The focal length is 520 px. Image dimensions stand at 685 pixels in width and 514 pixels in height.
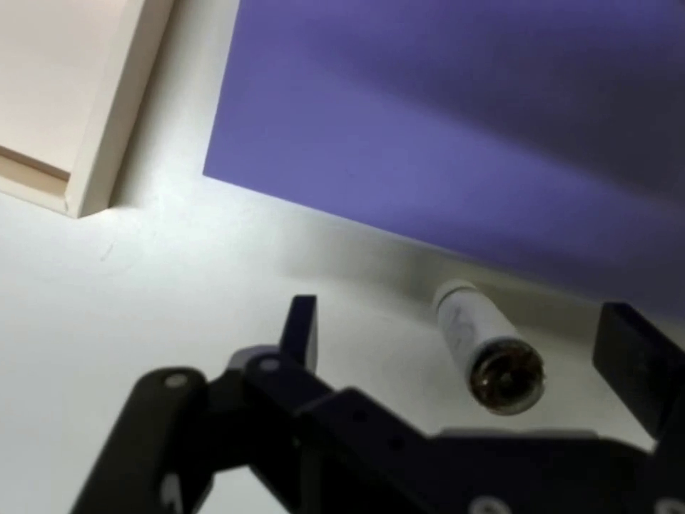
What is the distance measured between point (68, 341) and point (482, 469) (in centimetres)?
20.8

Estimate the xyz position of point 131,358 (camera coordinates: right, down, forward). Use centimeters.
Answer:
(-9.3, 4.5, 23.5)

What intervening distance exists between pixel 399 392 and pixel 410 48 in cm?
14.8

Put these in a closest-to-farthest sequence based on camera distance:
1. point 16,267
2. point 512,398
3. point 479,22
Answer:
point 512,398 < point 479,22 < point 16,267

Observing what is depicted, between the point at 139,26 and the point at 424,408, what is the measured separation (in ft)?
0.636

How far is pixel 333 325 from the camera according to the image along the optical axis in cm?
23.2

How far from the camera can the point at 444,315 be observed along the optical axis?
20.3cm

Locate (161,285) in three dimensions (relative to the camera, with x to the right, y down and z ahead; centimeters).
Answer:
(-7.8, 1.2, 22.8)

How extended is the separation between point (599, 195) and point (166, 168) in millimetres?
181

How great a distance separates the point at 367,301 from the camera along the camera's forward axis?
0.230 metres

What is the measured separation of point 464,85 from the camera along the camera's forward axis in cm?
21.0

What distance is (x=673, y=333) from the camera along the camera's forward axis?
0.234m

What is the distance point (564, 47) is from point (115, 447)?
208mm

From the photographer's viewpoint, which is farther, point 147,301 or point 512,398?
point 147,301

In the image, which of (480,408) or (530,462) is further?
(480,408)

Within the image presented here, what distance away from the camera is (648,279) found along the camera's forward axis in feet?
0.741

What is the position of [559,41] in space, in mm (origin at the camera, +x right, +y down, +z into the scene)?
(87, -86, 207)

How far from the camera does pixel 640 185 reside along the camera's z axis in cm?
21.8

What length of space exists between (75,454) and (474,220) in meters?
0.209

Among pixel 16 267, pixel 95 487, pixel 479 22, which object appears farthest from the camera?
pixel 16 267

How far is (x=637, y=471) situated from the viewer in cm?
8.0

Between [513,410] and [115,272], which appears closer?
[513,410]

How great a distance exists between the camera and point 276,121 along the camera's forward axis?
0.695 feet
